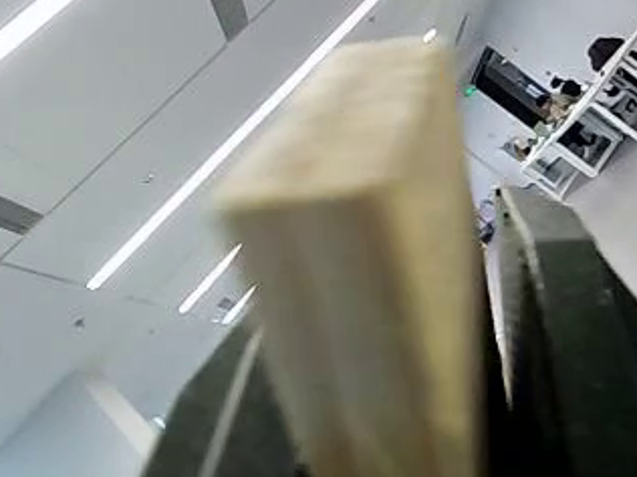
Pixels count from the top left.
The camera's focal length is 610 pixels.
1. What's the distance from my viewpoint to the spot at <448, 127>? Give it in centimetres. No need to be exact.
7 centimetres
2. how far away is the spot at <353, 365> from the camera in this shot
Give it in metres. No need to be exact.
0.06 metres
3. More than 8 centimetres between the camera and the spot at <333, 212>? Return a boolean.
False
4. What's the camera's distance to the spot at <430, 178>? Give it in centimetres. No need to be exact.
6 centimetres
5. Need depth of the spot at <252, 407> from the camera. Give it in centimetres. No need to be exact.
7 centimetres
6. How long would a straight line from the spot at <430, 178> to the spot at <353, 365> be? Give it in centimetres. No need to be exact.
2 centimetres
